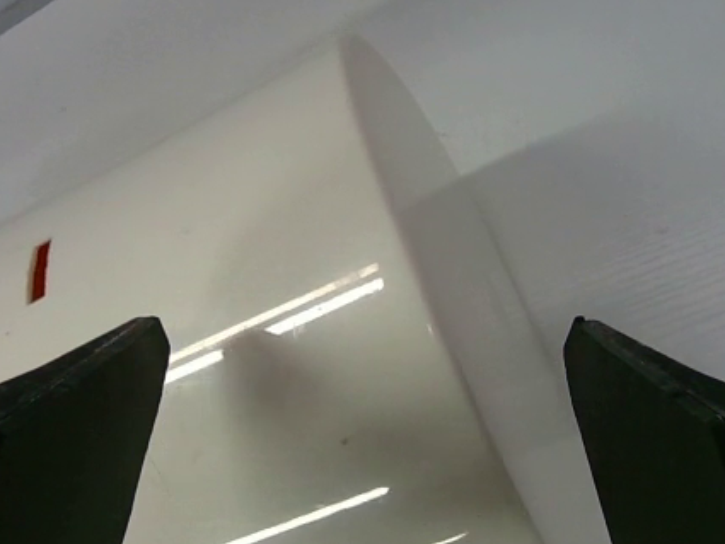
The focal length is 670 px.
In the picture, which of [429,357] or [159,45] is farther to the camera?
[159,45]

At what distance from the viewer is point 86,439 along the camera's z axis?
0.11 metres

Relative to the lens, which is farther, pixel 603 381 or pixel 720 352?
pixel 720 352

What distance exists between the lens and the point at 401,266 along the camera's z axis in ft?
0.50

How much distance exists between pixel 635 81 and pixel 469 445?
295 mm

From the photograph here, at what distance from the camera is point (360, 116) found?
170 mm

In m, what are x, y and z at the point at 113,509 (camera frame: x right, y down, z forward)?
(-0.045, 0.043, 0.122)

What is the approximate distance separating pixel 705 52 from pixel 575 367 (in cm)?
29.4

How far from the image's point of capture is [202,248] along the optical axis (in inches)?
6.78

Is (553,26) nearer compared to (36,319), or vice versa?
(36,319)

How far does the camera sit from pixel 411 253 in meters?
0.15

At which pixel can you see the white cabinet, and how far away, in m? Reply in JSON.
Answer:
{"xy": [248, 396], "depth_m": 0.160}

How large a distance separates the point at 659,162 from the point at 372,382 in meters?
0.28

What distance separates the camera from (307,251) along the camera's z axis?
0.527 ft

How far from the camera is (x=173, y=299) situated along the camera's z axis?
0.563 ft

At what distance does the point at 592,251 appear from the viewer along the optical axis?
1.221 feet

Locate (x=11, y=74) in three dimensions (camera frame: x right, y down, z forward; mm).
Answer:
(-281, -158, 525)

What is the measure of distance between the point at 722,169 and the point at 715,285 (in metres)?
0.06
